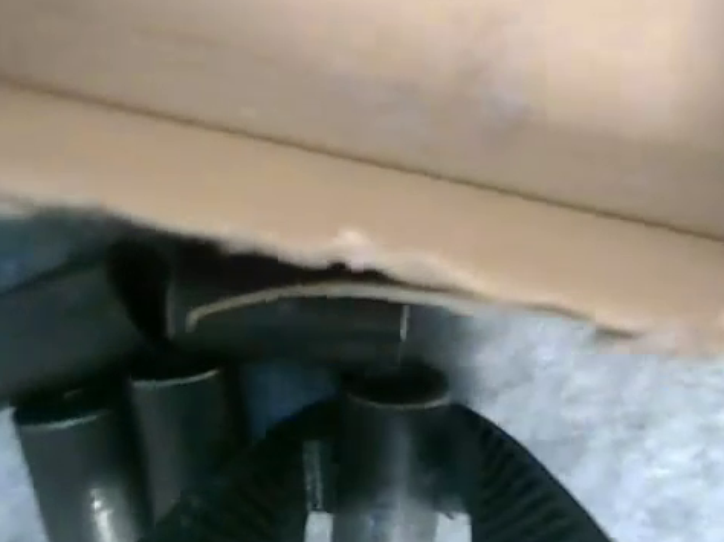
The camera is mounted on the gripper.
Q1. What's the camera's distance to the point at (72, 51)? [m] Format: JSON
A1. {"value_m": 0.113}

Q2. the depth at the point at (196, 356)? [m] Format: JSON
A2. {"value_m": 0.110}

Q3. Depth estimate for the point at (623, 481), please. [m] Format: JSON
A3. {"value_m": 0.121}

Q4. If you stretched a string from the point at (72, 51) straight to the point at (196, 356), how long would it be? [m] Format: JSON
A4. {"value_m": 0.051}

Q5. How far does the camera sit from the point at (410, 66)? [m] Format: JSON
A5. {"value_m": 0.107}

Q6. Can you tell how far the point at (129, 46) is from the camera? [m] Format: JSON
A6. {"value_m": 0.111}

Q7. Find the distance between the point at (371, 55) and the camera. [m] Format: JSON
A7. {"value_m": 0.107}

Q8. Compute the depth of the point at (26, 380) in camera coordinates. [m] Format: JSON
A8. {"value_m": 0.113}

